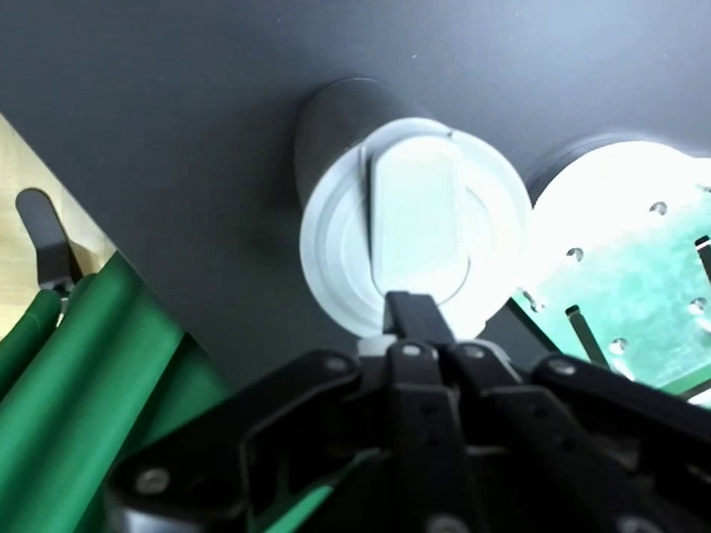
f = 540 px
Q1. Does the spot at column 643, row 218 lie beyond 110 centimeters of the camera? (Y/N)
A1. N

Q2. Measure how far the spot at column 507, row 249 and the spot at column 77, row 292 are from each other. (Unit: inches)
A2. 29.7

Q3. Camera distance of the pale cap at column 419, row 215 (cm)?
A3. 18.7

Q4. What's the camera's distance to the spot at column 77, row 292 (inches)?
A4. 31.1

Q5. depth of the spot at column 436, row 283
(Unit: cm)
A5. 19.7

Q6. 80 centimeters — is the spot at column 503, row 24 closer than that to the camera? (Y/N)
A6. Y

